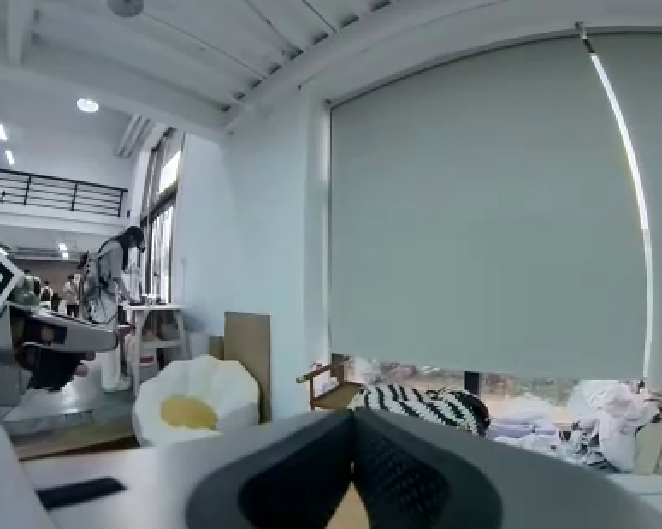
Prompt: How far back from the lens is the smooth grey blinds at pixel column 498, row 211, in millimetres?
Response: 1074

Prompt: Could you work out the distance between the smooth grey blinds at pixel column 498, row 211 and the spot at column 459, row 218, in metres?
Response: 0.195

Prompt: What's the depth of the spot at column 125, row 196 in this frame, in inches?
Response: 228.0

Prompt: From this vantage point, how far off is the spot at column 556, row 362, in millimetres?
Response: 841

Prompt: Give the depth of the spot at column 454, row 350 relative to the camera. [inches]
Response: 45.3

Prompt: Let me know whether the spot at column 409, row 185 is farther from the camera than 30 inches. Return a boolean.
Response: true

